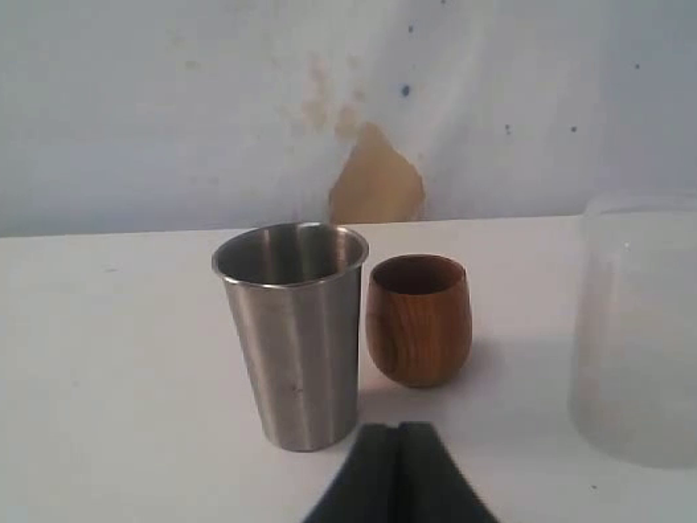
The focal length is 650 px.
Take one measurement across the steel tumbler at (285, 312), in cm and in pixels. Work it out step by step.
True size ≈ 13.9 cm
Opposite edges: (276, 445), (292, 223)
Size in the image = √((292 − 276)² + (445 − 223)²) = 223 px
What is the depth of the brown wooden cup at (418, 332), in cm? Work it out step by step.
True size ≈ 9.5 cm
Opposite edges: (418, 254), (418, 388)
Size in the image = 388 − 254 = 134 px
Depth = focal length × true size / size in the image = 650 × 9.5 / 134 = 46.1 cm
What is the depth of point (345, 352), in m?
0.381
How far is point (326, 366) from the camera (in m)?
0.372
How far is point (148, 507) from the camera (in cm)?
37.0
